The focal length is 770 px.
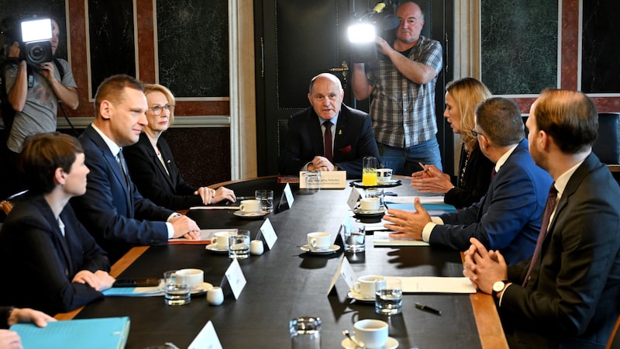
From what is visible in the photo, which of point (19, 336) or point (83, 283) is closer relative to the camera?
point (19, 336)

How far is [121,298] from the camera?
85.7 inches

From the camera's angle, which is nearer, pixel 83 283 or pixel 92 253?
pixel 83 283

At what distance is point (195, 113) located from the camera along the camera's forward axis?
23.1 ft

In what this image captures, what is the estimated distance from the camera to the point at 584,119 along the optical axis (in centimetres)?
222

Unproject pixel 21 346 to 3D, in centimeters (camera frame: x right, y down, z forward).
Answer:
(-65, 39, 175)

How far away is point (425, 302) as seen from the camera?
209 centimetres

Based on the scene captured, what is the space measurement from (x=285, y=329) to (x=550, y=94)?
3.51 ft

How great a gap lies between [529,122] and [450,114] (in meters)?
1.73

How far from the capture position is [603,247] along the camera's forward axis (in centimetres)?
210

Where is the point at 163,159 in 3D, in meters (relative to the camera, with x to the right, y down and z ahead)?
(-0.83, -0.09, 4.39)

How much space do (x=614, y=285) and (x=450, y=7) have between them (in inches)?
190

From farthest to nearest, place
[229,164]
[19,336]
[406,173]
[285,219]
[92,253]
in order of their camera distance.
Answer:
[229,164] > [406,173] > [285,219] > [92,253] > [19,336]

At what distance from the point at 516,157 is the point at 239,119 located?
174 inches

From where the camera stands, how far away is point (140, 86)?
3.51 m

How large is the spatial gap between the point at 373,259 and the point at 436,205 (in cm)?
120

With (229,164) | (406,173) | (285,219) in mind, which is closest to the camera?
(285,219)

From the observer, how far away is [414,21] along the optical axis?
20.5 ft

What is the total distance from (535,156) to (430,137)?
3.79 m

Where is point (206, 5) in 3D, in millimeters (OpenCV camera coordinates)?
(-926, -1516, 6918)

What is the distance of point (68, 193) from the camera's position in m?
2.45

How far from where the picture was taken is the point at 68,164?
2.42m

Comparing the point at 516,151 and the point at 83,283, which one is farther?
the point at 516,151
